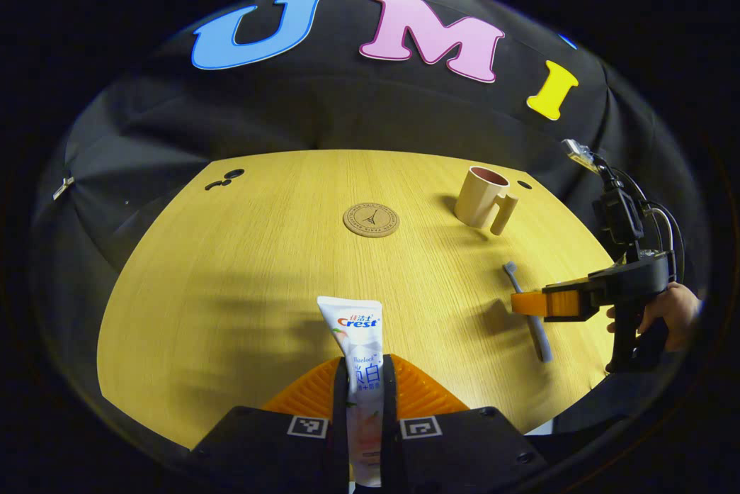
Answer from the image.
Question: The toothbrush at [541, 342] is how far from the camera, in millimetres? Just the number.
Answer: 221

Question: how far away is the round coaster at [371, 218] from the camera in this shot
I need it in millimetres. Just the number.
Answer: 368

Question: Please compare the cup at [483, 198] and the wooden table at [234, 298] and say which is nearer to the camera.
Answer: wooden table

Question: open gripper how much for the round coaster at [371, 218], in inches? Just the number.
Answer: 3.6

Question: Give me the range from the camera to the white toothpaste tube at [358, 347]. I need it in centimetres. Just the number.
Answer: 12.8

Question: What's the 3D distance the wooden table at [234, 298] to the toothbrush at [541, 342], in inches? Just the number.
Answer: 16.1

